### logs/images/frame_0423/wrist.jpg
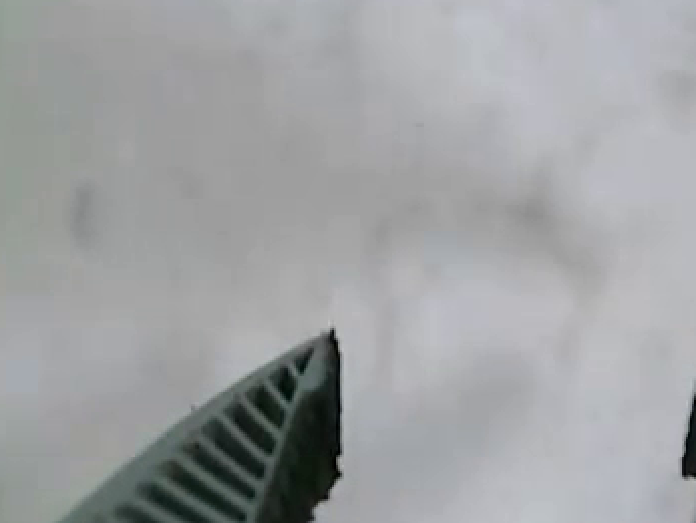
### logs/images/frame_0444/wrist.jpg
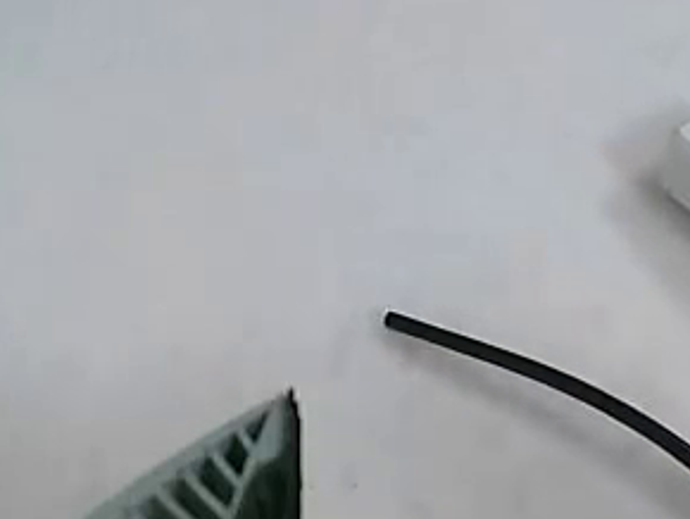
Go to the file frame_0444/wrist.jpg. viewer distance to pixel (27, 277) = 10.3 in.
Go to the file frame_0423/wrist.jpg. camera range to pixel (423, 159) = 5.9 in.
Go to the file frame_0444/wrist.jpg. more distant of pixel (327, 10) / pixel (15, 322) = Pixel (327, 10).
